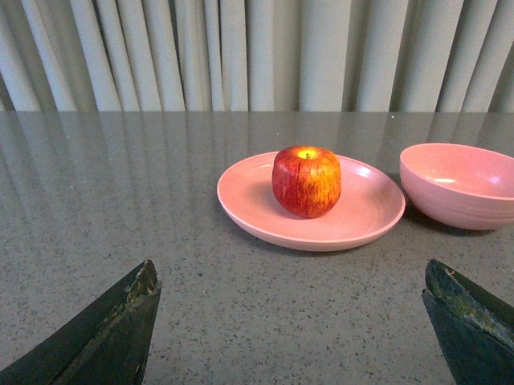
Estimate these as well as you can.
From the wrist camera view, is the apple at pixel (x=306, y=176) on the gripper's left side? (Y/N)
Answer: N
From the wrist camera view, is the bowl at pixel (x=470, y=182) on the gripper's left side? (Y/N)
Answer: N
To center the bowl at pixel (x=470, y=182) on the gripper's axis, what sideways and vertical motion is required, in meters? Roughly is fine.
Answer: 0.24 right, 0.10 down
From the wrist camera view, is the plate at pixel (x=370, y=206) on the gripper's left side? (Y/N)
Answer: N
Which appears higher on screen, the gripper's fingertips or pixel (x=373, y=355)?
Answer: the gripper's fingertips
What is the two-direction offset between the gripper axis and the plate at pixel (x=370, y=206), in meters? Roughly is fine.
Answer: 0.12 right, 0.12 down
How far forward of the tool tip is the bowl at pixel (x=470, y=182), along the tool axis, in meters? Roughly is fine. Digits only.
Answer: 0.25
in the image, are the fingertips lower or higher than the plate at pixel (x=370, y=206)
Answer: lower
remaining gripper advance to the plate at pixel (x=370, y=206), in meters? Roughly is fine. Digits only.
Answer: 0.22
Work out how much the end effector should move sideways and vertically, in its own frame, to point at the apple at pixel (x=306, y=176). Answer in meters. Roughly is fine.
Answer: 0.04 right, 0.06 down
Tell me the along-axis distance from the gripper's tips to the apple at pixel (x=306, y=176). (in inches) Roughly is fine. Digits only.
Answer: 7
